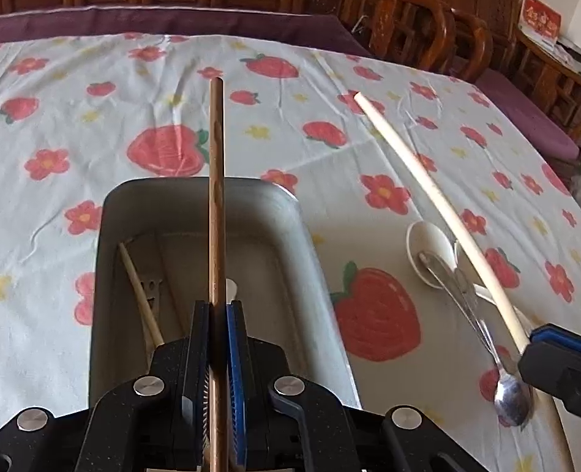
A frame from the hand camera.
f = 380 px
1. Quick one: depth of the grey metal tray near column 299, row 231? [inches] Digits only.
9.3
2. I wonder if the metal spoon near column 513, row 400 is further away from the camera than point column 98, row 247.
yep
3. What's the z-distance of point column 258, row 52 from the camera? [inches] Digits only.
20.6
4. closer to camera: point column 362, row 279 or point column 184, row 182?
point column 184, row 182
